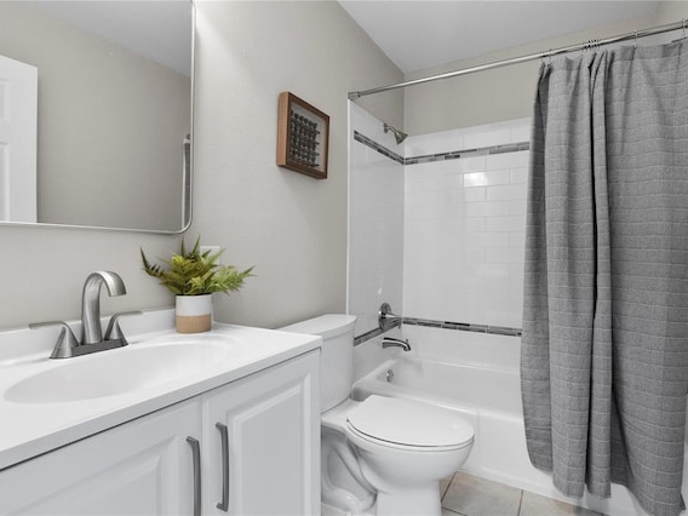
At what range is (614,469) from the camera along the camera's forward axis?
151 cm

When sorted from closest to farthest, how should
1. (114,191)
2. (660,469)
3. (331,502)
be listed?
(114,191) < (660,469) < (331,502)

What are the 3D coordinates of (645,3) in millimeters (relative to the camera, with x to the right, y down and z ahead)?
(1653, -1399, 2060)

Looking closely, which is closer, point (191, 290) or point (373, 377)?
point (191, 290)

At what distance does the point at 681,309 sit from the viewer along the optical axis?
131 centimetres

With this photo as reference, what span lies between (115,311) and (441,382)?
80.9 inches

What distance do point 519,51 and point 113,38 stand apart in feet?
7.94

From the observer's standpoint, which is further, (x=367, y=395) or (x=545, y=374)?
(x=367, y=395)

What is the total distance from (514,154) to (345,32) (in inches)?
50.6

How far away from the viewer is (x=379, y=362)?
241 cm

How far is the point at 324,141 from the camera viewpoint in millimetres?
1895

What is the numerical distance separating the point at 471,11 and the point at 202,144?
1740 mm

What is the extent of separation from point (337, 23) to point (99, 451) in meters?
2.18

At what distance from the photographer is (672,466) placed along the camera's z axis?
132 centimetres

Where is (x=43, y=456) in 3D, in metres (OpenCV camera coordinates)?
(-0.41, 0.27, 0.54)

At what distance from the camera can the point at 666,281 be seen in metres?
1.32

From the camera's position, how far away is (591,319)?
1429 millimetres

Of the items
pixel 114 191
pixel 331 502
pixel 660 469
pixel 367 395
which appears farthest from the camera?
pixel 367 395

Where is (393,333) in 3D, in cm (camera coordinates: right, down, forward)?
(35, 53, 270)

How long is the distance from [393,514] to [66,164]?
63.3 inches

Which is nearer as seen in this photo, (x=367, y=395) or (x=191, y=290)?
(x=191, y=290)

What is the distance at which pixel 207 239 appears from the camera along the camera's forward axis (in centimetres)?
138

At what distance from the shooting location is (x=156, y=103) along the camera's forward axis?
1.23m
